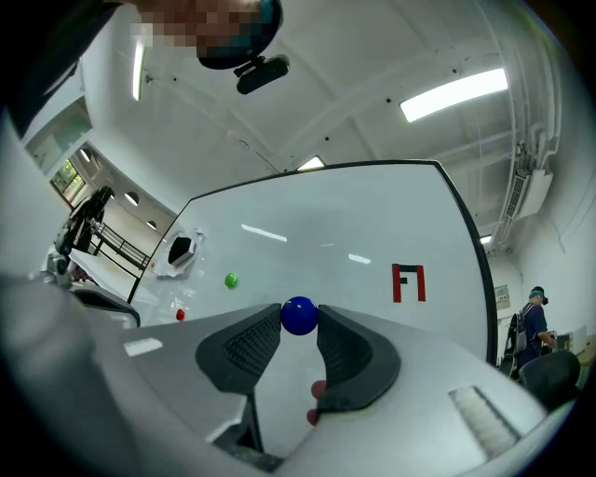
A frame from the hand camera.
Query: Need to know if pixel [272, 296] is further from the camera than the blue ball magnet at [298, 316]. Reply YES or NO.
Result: YES
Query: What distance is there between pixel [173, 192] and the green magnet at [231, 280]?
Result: Approximately 357.6 centimeters
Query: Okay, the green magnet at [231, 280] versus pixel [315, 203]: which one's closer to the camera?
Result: The green magnet at [231, 280]
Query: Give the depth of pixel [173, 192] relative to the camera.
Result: Approximately 241.9 centimeters
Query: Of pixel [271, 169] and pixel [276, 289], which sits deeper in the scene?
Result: Pixel [271, 169]
